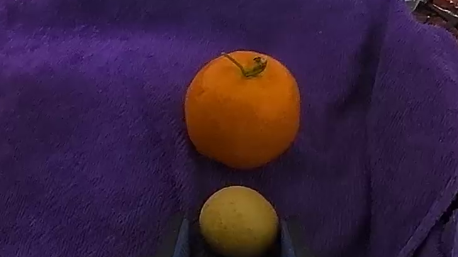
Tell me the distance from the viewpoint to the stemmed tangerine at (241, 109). about 12.8 cm
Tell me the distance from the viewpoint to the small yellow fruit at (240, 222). about 11.4 cm
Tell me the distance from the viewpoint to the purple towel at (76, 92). about 17.4 cm
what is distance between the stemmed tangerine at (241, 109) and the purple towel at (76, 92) about 9.1 cm
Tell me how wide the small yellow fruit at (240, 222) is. about 2.4 cm
